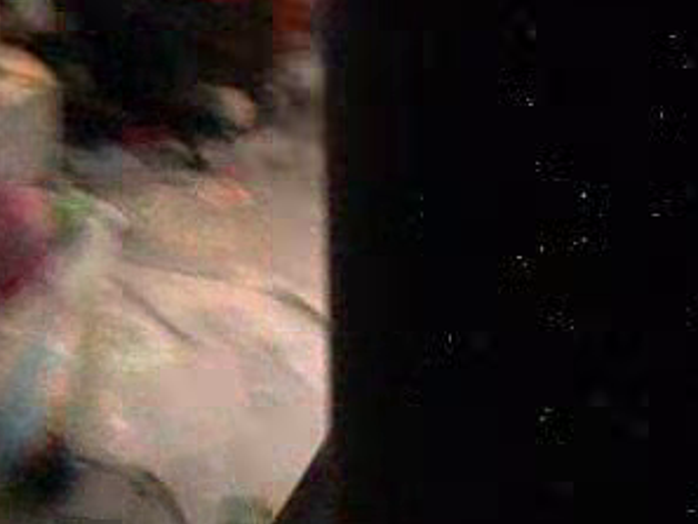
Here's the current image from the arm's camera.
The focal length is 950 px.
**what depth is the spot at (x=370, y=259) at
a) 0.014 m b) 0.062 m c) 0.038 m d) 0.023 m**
b)

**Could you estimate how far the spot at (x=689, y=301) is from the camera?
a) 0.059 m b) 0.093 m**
a)

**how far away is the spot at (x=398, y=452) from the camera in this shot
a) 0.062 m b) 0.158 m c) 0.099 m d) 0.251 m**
a)

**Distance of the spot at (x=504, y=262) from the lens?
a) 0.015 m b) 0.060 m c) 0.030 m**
b)

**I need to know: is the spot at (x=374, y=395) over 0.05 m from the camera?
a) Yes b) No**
a)

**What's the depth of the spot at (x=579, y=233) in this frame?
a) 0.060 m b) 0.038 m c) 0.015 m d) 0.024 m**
a)

